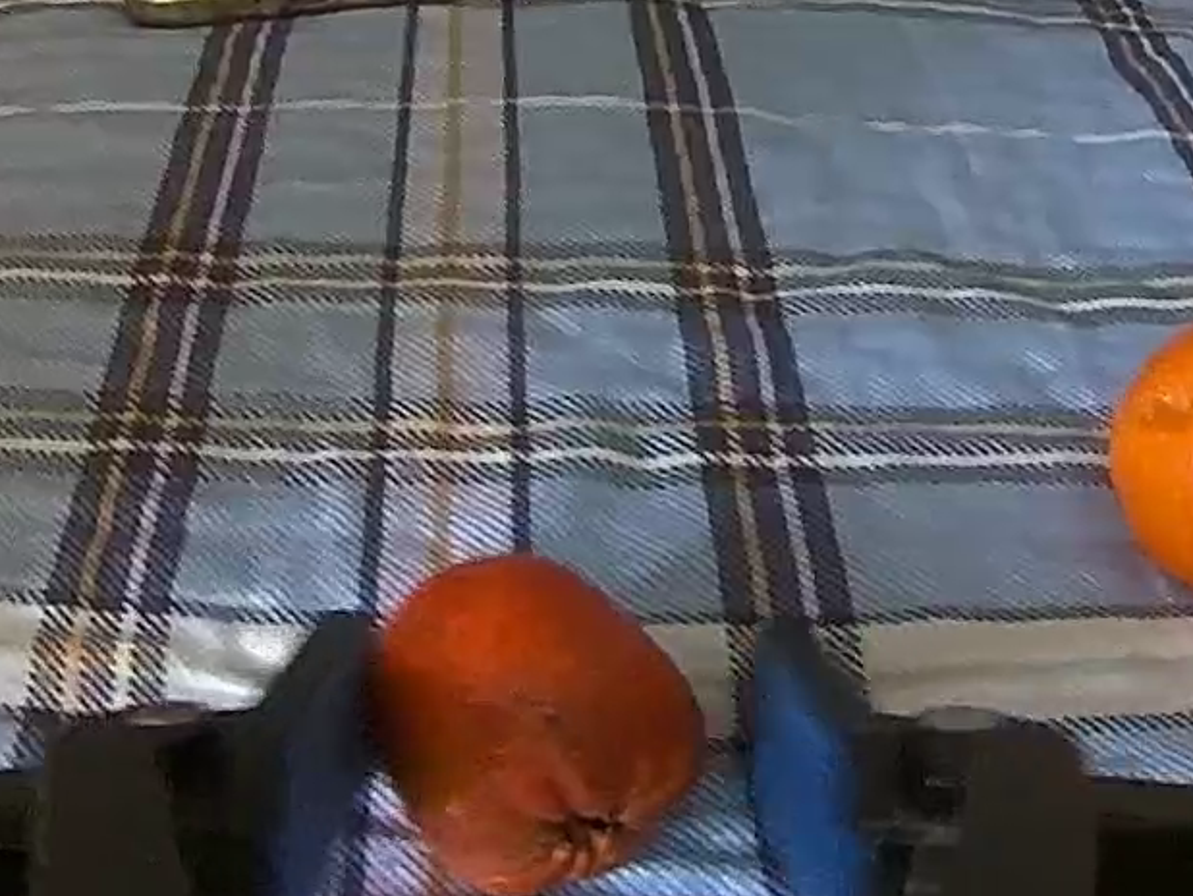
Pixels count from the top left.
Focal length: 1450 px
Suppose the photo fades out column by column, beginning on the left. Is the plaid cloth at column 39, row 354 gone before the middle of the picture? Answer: Yes
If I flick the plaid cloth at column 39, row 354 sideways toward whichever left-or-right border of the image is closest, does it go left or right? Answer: Left
